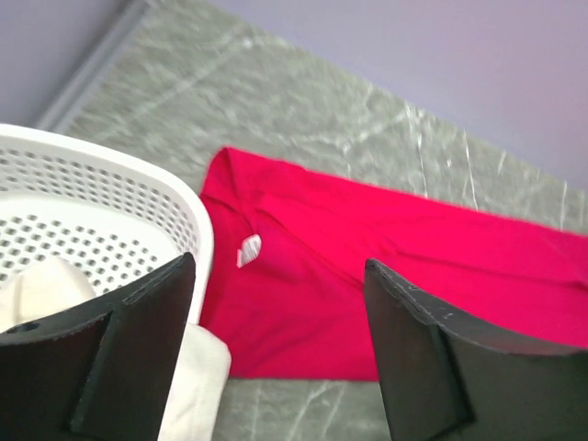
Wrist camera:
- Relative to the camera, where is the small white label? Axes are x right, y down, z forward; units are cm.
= (-4.5, 2.9, 38.6)
